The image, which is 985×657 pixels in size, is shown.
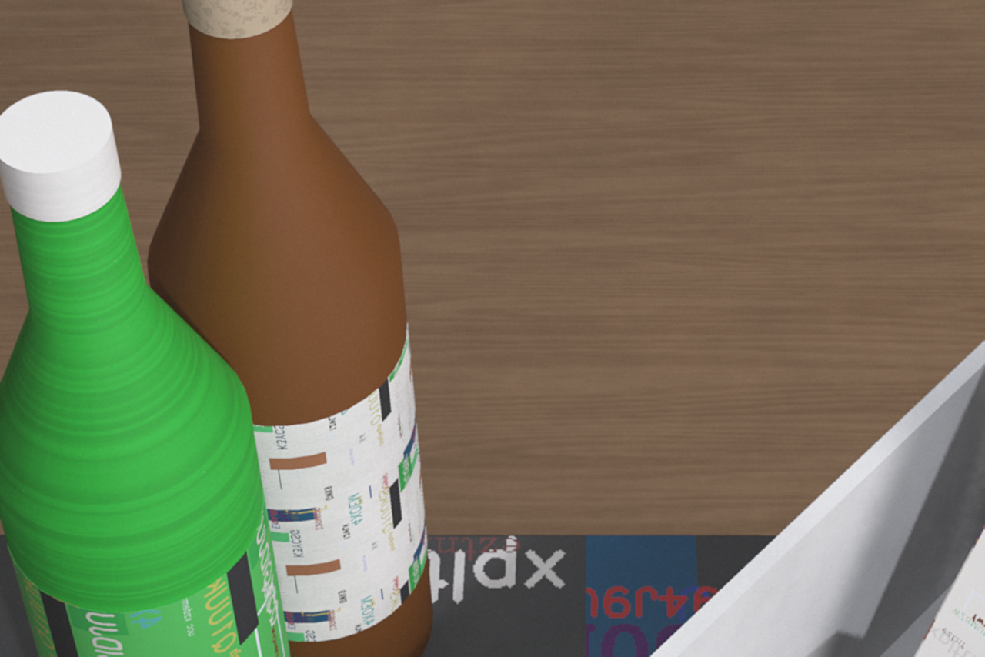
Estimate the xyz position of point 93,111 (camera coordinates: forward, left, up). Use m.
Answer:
(0.662, 0.101, 0.055)

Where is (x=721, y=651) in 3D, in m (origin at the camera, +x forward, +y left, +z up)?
(0.787, -0.069, -0.097)

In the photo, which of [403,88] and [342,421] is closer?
[342,421]

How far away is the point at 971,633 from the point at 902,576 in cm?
8.3

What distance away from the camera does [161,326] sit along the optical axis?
70.7cm

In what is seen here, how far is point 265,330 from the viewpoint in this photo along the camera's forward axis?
2.490ft

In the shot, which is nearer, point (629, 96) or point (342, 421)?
point (342, 421)

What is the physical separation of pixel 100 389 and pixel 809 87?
1.442 m

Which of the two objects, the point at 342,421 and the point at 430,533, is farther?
the point at 430,533

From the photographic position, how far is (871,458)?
31.87 inches

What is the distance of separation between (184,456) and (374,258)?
0.302 feet

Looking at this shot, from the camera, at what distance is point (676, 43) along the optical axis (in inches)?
83.52

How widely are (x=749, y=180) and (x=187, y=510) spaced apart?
4.368ft

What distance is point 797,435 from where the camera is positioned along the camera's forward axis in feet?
6.032

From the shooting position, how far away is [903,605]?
2.927 feet

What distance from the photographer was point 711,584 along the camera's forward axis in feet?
3.045

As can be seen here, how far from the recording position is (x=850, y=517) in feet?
2.664
